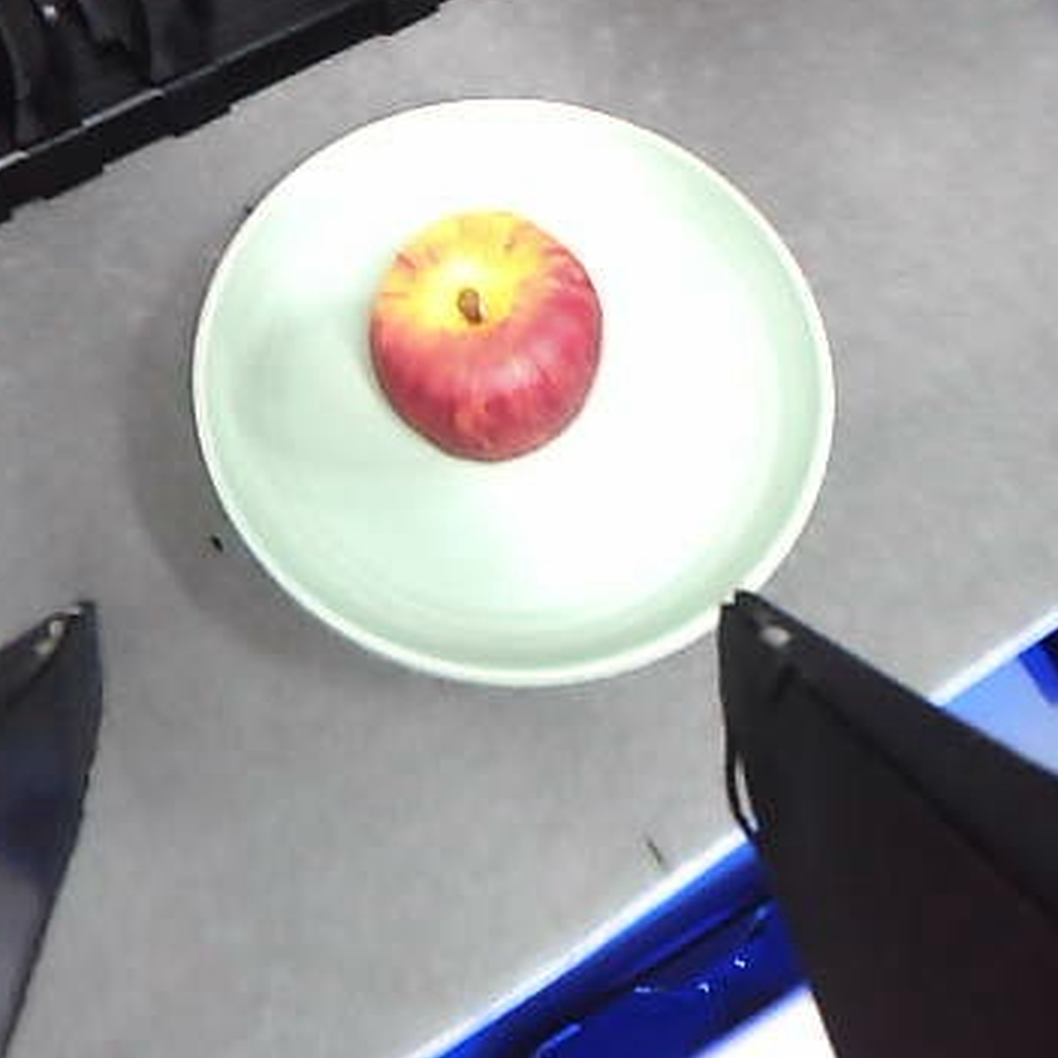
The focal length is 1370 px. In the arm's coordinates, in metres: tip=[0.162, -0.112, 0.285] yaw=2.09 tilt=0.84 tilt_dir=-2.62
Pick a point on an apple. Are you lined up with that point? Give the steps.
Apple: pixel (483, 336)
Spot straight below the gripper: (416, 932)
Gap right in the picture ~ 0.020 m
Gap up in the picture ~ 0.150 m
Picture right, in the arm's axes = (cos(yaw), sin(yaw)) = (cos(2.09), sin(2.09)) = (-0.496, 0.868)
Picture up, in the arm's axes = (-sin(yaw), cos(yaw)) = (-0.868, -0.496)
Move = gap right * picture right + gap up * picture up = 0.020 * (-0.496, 0.868) + 0.150 * (-0.868, -0.496) = (-0.140, -0.057) m
New position = tip + move = (0.162, -0.112) + (-0.140, -0.057) = (0.022, -0.169) m
Distance to move = sqrt((-0.140)**2 + (-0.057)**2) = 0.151 m
Lined up (within 0.02 m)? 0.151 >= 0.02, so no
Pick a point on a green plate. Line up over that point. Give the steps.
Green plate: pixel (634, 516)
Spot straight below the gripper: (416, 932)
Gap right in the picture ~ 0.068 m
Gap up in the picture ~ 0.118 m
Picture right, in the arm's axes = (cos(yaw), sin(yaw)) = (cos(2.09), sin(2.09)) = (-0.496, 0.868)
Picture up, in the arm's axes = (-sin(yaw), cos(yaw)) = (-0.868, -0.496)
Move = gap right * picture right + gap up * picture up = 0.068 * (-0.496, 0.868) + 0.118 * (-0.868, -0.496) = (-0.136, 0.000) m
New position = tip + move = (0.162, -0.112) + (-0.136, 0.000) = (0.026, -0.112) m
Distance to move = sqrt((-0.136)**2 + 0.000**2) = 0.136 m
Lined up before the move (within 0.02 m)? 0.136 >= 0.02, so no
